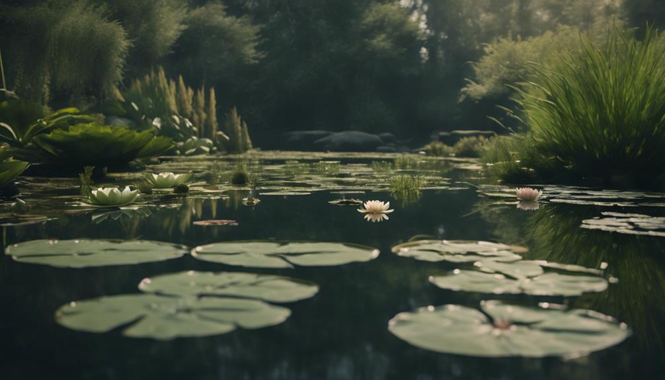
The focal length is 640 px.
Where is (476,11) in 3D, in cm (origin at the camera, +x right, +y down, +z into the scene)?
(957, -1188, 4244)

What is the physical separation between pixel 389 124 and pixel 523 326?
3110 cm

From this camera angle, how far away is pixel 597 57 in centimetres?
714

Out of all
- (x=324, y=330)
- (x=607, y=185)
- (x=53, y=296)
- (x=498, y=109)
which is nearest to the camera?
(x=324, y=330)

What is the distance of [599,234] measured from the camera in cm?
425

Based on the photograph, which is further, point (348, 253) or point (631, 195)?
point (631, 195)

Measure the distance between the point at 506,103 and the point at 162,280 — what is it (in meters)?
24.6

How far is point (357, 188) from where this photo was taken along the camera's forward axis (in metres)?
7.78

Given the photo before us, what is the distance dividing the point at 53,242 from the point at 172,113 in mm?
14481

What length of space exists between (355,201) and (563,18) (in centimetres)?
4033

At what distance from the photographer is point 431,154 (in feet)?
68.3

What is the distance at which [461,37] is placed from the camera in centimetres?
3944

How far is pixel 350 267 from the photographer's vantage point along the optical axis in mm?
3176

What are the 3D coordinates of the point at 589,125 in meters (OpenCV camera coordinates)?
(2.92, -0.74, 7.24)

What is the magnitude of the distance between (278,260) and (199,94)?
17508 millimetres

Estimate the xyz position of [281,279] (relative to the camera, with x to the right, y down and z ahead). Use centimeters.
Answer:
(-22, 38, 272)

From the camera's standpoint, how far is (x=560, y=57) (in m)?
7.71

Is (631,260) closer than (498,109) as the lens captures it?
Yes

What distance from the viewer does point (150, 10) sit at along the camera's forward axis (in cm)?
2128

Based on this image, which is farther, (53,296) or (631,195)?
(631,195)

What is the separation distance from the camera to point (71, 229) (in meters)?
4.32

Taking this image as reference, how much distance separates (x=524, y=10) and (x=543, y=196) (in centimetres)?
3829

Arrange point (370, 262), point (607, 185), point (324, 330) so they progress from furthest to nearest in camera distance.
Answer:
point (607, 185) > point (370, 262) > point (324, 330)
